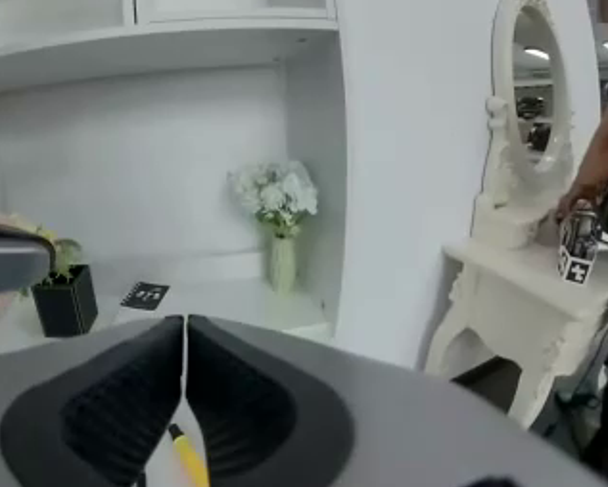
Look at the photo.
Of the spot at pixel (396, 338) and the black pot near (64, 303), which is a longer way from the camera?
The spot at pixel (396, 338).
Distance from camera to the spot at pixel (227, 56): does it exceed 0.7m? Answer yes or no.
No.
For the log: distance between the black pot near (64, 303) and the spot at pixel (89, 342)? Use metres.
0.481m.
How far is it from the spot at pixel (227, 56) over to the spot at pixel (93, 380)? Use metres.
0.555m.
